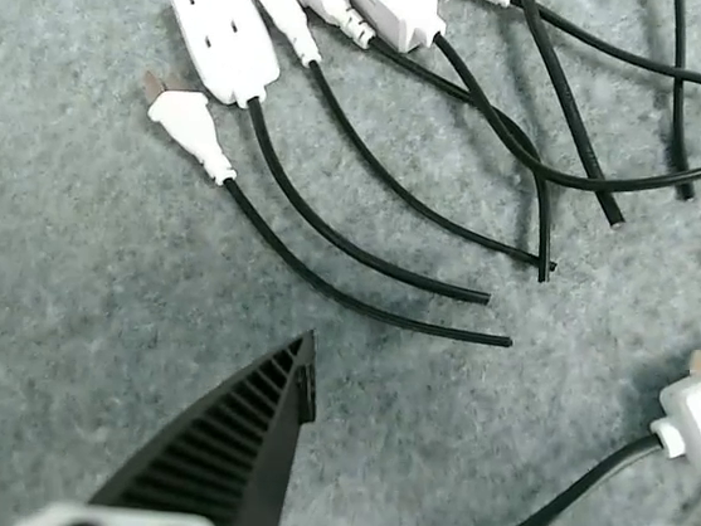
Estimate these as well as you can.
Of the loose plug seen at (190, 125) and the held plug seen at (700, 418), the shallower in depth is the held plug.
